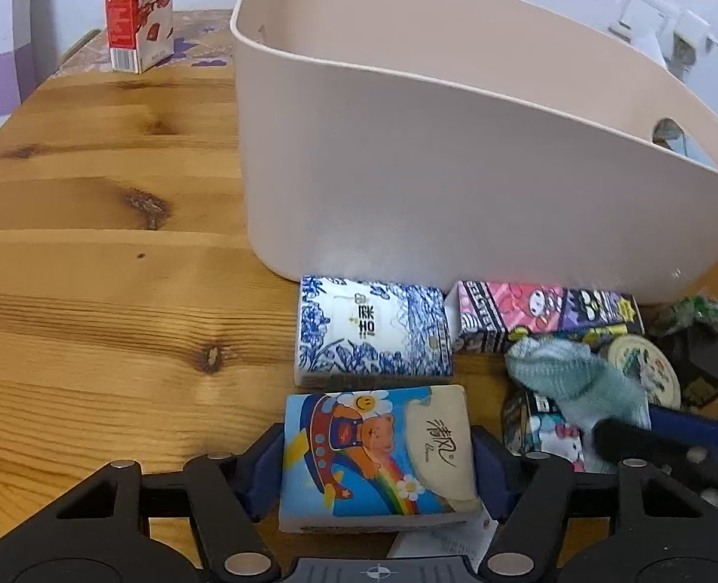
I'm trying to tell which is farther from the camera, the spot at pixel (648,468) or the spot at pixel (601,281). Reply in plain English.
The spot at pixel (601,281), I'd say.
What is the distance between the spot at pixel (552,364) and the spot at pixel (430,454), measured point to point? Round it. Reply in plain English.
About 3 inches apart.
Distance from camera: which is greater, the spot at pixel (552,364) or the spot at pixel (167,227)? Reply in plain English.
The spot at pixel (167,227) is further away.
